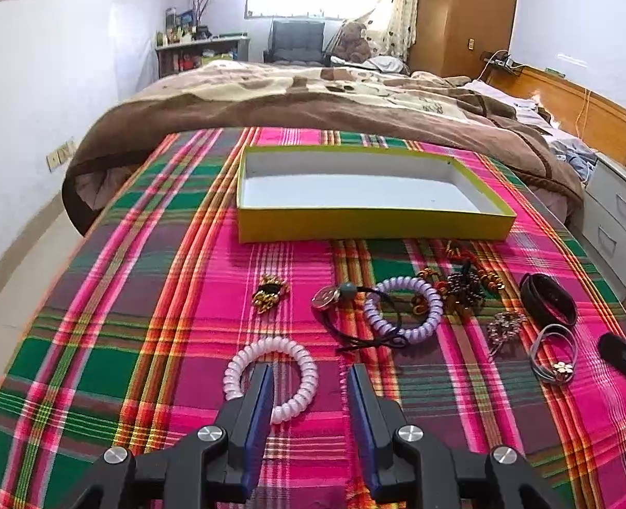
The camera is separated from the point at <145, 138> by 71.6 centimeters.
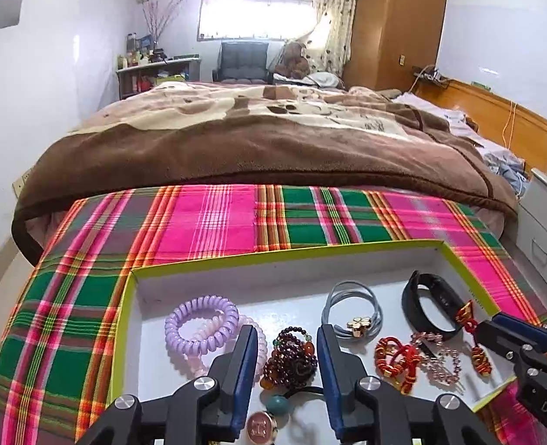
The camera is separated from the point at <481, 129> by 124.3 centimeters.
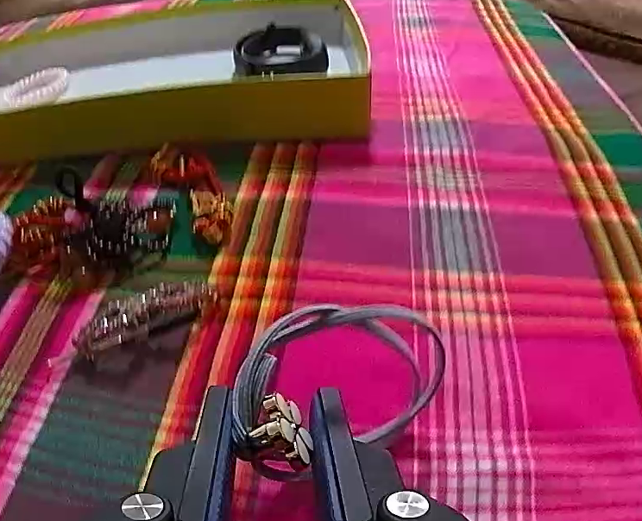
The camera is separated from the point at <212, 105> by 23.2 centimeters.
